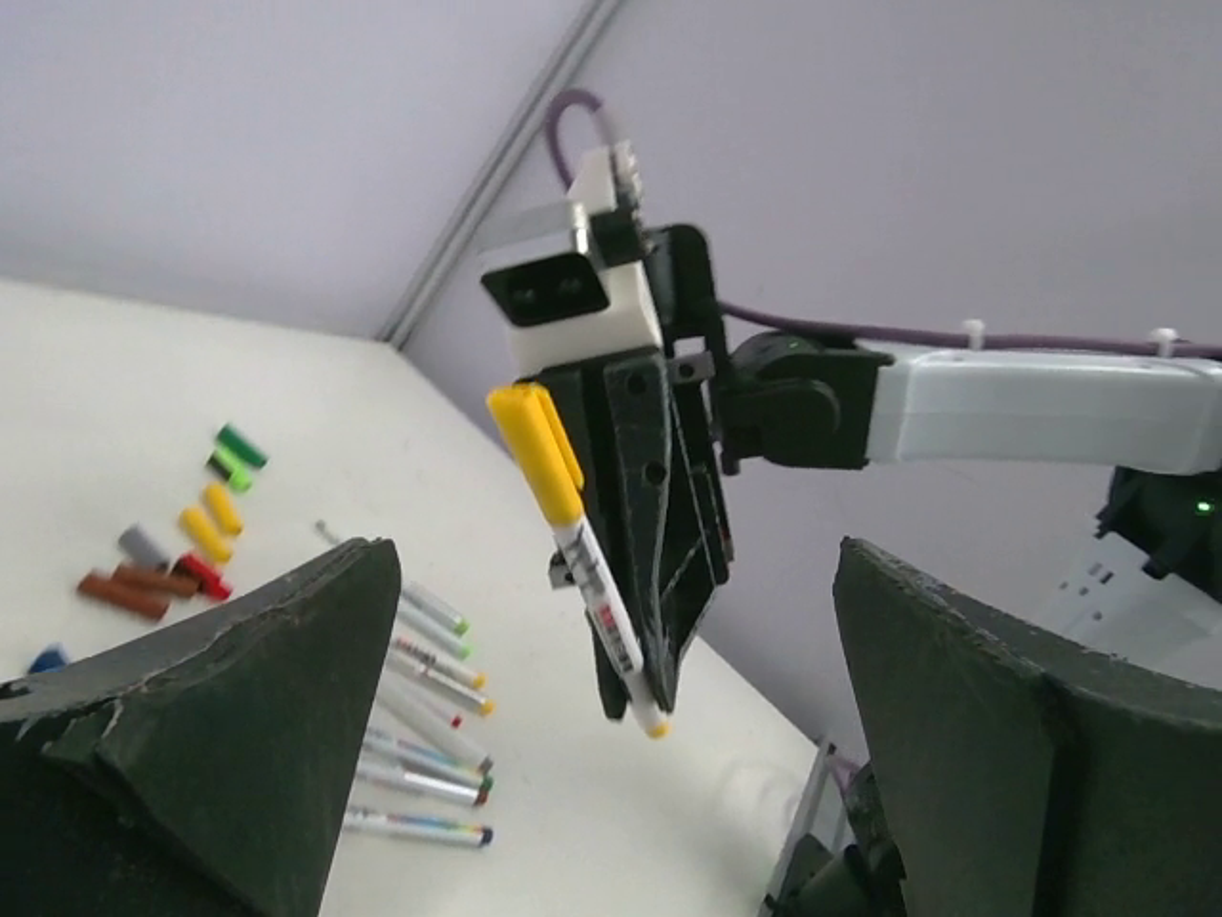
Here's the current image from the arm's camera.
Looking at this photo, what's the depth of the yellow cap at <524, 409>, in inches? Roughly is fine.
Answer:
Approx. 7in.
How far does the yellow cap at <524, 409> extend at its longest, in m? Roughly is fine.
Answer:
Approx. 0.04m.
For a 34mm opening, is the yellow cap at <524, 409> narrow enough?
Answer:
Yes.
